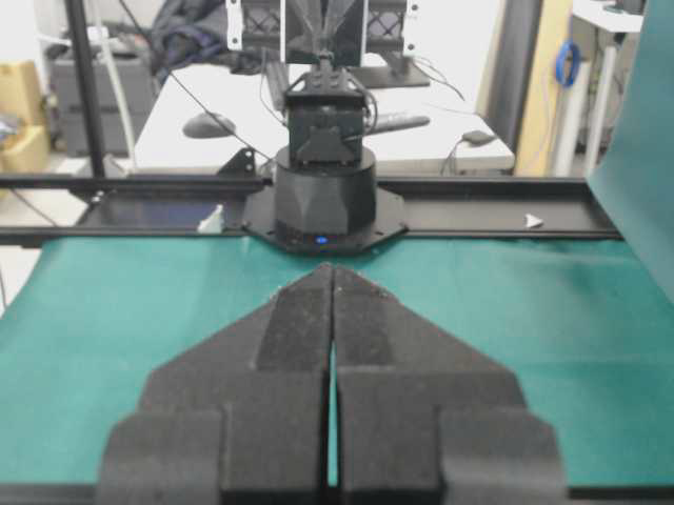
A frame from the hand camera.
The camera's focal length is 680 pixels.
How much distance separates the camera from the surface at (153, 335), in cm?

64.2 cm

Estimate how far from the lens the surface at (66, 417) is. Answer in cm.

54.4 cm

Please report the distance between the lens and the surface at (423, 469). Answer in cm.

7.9 cm

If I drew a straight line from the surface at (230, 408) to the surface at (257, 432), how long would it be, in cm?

0.6 cm

